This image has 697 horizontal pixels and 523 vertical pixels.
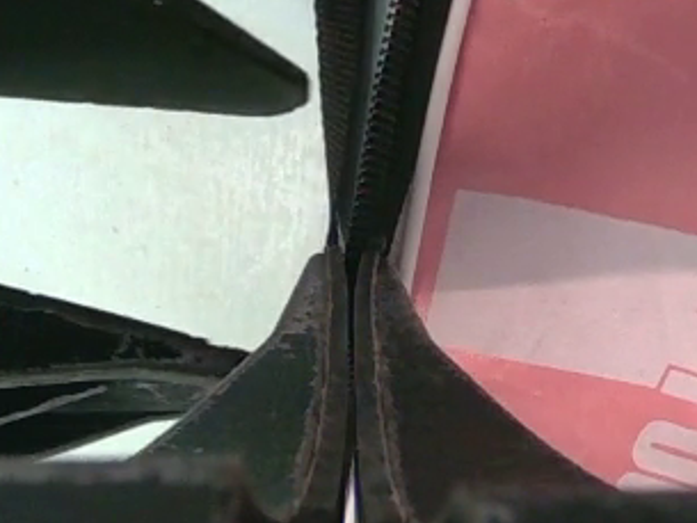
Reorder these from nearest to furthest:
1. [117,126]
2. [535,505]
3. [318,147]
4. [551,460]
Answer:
1. [535,505]
2. [551,460]
3. [318,147]
4. [117,126]

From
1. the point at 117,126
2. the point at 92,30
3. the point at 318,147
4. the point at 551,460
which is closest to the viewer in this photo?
the point at 551,460

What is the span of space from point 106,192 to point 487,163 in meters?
0.195

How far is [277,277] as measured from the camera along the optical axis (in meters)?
0.290

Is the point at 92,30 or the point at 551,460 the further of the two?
the point at 92,30

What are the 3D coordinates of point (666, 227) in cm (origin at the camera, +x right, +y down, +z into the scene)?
(4.9, -0.5, 15.2)

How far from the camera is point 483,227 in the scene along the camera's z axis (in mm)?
152

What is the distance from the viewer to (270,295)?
0.966 ft

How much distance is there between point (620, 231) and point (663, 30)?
0.104 feet

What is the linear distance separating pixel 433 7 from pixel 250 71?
7.7 cm

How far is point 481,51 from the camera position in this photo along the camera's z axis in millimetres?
139

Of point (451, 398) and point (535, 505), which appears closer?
point (535, 505)

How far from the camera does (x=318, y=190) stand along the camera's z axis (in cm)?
26.9

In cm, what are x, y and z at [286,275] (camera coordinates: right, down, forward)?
(-1.8, 0.3, 28.8)

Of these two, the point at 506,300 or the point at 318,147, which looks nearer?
the point at 506,300

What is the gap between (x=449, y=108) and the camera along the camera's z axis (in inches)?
5.62

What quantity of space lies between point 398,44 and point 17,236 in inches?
9.57

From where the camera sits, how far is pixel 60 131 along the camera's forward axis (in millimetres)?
316

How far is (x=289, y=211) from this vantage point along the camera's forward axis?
0.911ft

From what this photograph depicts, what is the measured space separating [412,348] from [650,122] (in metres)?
0.062

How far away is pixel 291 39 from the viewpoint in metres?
0.255

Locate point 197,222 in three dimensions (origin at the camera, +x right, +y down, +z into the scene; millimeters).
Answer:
(-45, -12, 299)

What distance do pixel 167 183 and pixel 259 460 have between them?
0.757 ft
